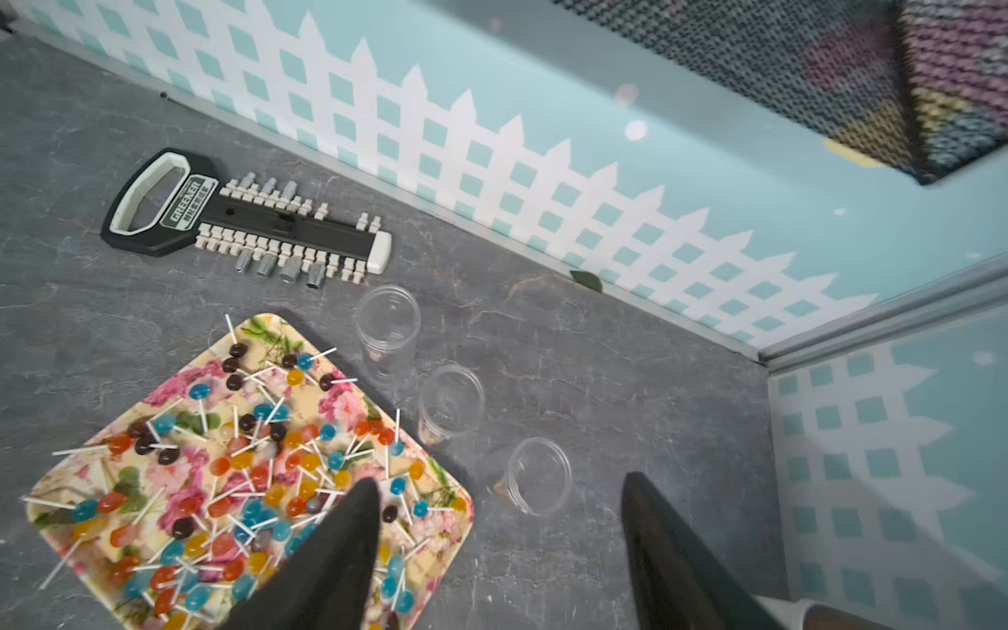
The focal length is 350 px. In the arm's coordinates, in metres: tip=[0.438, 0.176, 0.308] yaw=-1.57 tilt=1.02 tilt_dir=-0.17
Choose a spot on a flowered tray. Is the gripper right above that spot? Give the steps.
Flowered tray: pixel (152, 486)
Where the gripper would land: (413, 522)
Offset right in the image: about -0.220 m
Offset up in the image: about 0.021 m
Image right, in the arm's axes = (cos(yaw), sin(yaw)) = (cos(-1.57), sin(-1.57)) = (0.001, -1.000)
Image up, in the arm's axes = (-sin(yaw), cos(yaw)) = (1.000, 0.001)
Move = offset right * image right + offset up * image up = -0.220 * (0.001, -1.000) + 0.021 * (1.000, 0.001) = (0.021, 0.220) m
New position = tip + move = (0.438, 0.176) + (0.021, 0.220) = (0.459, 0.396) m
Distance to move = sqrt(0.021^2 + 0.220^2) = 0.221 m
Lined up (within 0.02 m)? 0.221 >= 0.02, so no
